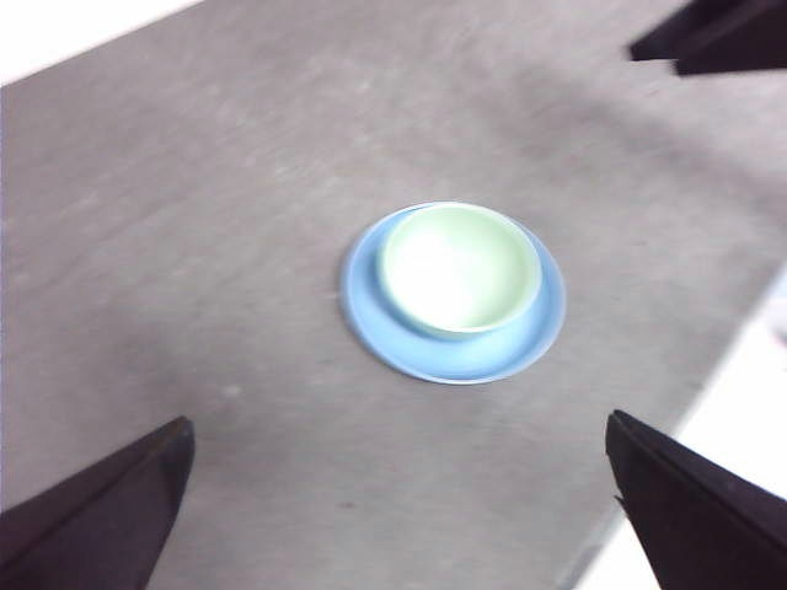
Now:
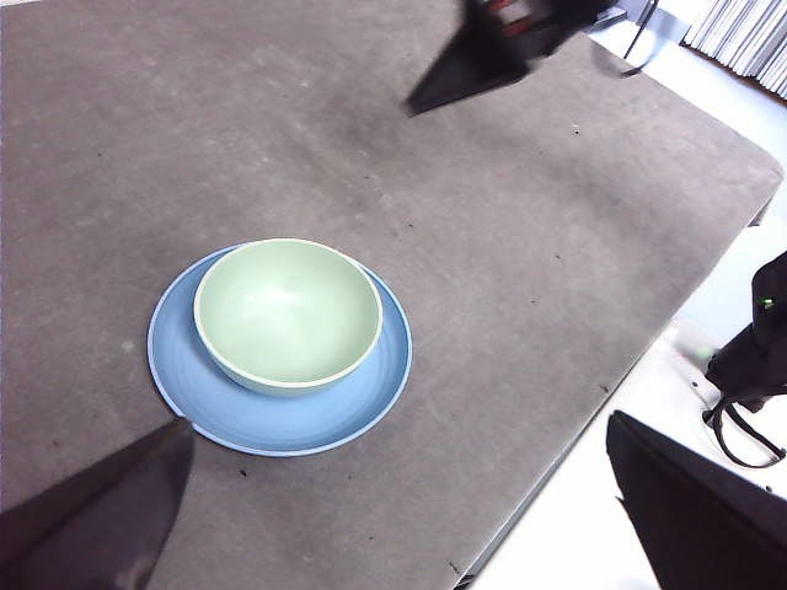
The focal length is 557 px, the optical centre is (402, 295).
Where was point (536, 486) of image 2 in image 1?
hidden
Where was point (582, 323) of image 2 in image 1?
[669, 317]
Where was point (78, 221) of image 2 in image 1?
[174, 273]
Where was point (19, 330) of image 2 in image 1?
[140, 386]
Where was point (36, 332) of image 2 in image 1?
[155, 387]
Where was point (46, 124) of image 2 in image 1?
[130, 177]
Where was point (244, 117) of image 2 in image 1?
[307, 138]
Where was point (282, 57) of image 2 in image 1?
[335, 63]
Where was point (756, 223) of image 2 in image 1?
out of view
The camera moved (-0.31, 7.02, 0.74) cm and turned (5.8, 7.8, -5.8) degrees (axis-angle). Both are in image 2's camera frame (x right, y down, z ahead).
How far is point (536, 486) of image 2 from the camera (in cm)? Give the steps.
In image 1: hidden, so can't triangulate
Estimated depth ≈ 43.7 cm
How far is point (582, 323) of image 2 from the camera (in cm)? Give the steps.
In image 1: (669, 317)
Lens distortion: small
Without the rotation = (669, 317) rotated by (-5.8, -7.8, 5.8) degrees = (577, 393)
Shift in y = 393 - 323 = 70 px
Pixels from centre = 393 - 295 = 98 px
Depth = (focal length · move down - pixels from centre · move ahead) / shift = (557 · 7.02 - 98 · 0.74) / 70 = (3910.14 - 72.52) / 70 = 3837.62 / 70 = 54.8 cm
